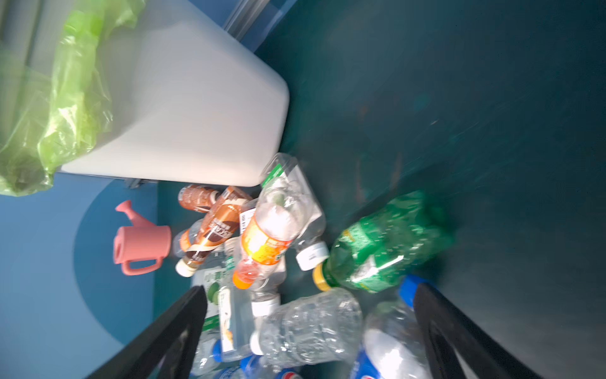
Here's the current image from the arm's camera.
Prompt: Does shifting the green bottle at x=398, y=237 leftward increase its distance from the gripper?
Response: no

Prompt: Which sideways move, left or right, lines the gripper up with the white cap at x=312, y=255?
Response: right

